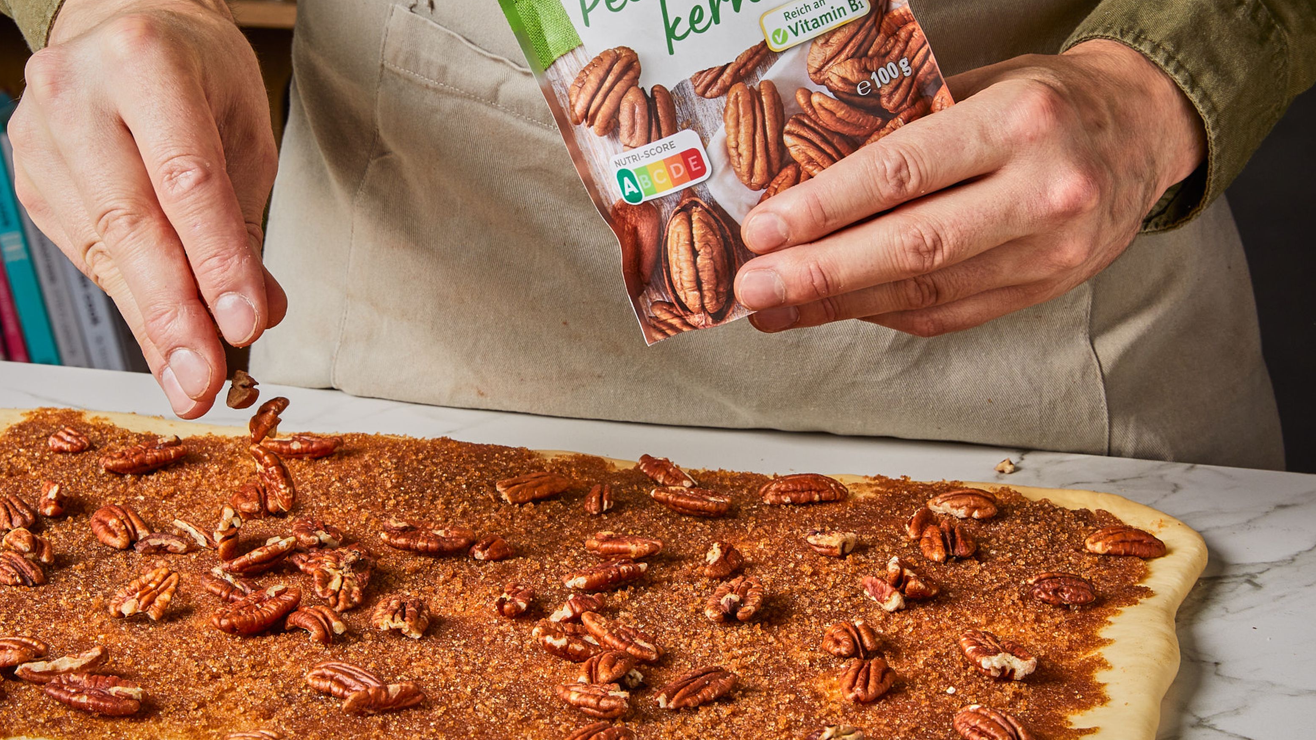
Depth reading at the pecan nut packet?
69.7 cm
Can you tell how far the chopped pecan piece at (96, 694) is from the camera?
65.3 cm
Could you estimate how far the book at (12, 242) is from the camera?
143.7 cm
The chopped pecan piece at (96, 694) to the pecan nut packet at (709, 23), how far?
28.8 cm
